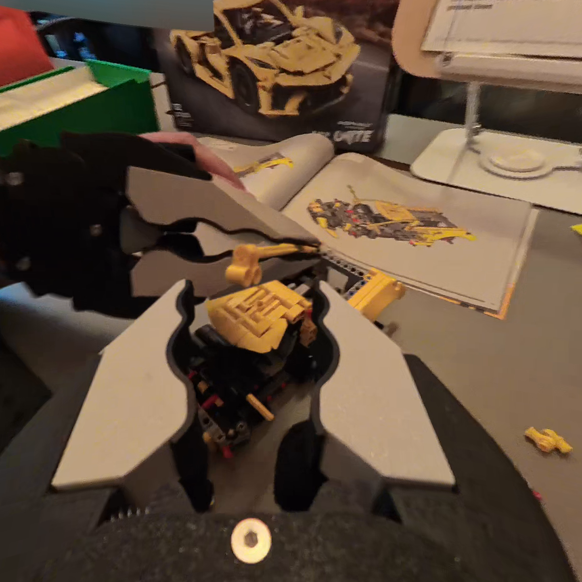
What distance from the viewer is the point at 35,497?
0.051 m

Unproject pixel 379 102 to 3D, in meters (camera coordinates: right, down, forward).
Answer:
(0.116, -0.255, 0.486)

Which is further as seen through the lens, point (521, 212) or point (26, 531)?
point (521, 212)

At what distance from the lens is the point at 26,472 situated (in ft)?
0.179

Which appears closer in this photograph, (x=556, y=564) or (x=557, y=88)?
(x=556, y=564)

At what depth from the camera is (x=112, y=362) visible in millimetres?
83

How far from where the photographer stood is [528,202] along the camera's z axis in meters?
0.431

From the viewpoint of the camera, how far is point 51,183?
147mm

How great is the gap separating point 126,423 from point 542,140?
657 mm

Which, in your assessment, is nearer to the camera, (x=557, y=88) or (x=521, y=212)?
(x=557, y=88)

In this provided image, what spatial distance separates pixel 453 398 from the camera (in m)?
0.081

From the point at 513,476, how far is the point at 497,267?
34.0 cm

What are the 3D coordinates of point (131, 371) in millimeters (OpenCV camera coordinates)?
(-43, 22, 81)

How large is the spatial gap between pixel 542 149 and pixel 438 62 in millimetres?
232

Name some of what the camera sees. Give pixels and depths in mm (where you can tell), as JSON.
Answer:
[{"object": "open instruction booklet", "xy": [415, 247], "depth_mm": 381}, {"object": "white stand", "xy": [520, 164], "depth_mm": 475}, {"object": "green box", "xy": [58, 109]}]

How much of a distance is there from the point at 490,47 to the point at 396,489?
1.466 feet

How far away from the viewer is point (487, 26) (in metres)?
0.366

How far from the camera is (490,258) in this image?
36.6cm
